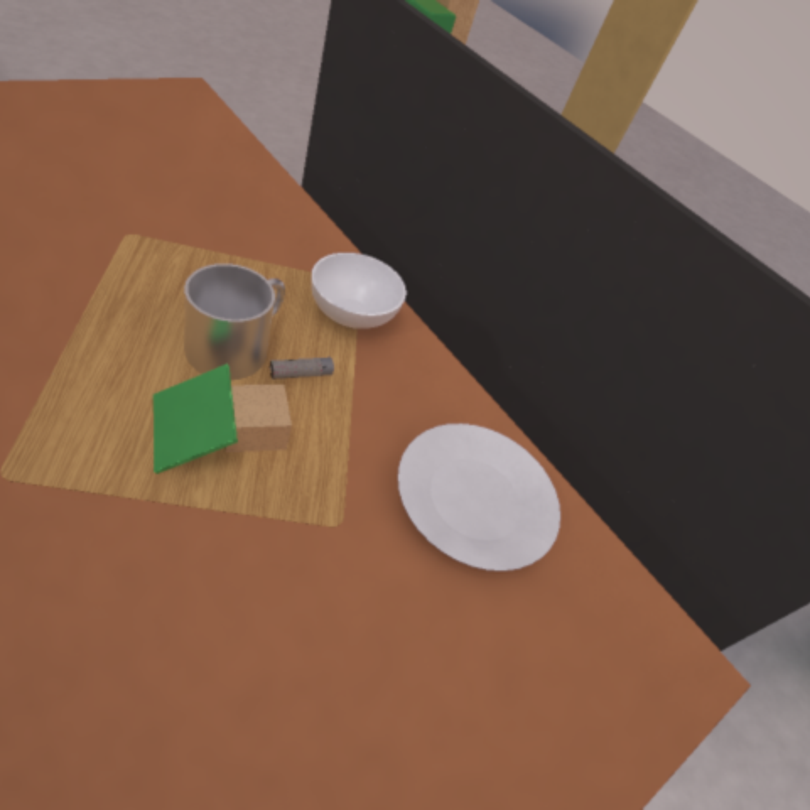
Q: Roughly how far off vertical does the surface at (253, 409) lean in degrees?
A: 90 degrees
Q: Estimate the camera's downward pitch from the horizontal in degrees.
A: 46 degrees
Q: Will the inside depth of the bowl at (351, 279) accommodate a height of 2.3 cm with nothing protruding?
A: yes
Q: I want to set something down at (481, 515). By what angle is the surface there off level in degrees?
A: 0 degrees
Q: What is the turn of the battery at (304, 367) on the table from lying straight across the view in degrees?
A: 20 degrees
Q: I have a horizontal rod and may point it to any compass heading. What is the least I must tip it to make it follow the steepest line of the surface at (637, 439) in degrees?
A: 90 degrees
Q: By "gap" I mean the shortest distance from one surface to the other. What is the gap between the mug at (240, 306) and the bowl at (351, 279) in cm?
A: 4.0 cm
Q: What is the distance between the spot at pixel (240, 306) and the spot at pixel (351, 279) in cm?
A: 17.2 cm
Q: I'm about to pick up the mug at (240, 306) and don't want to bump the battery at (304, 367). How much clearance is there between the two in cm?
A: 0.8 cm
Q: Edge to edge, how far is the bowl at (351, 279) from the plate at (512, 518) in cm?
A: 15.3 cm
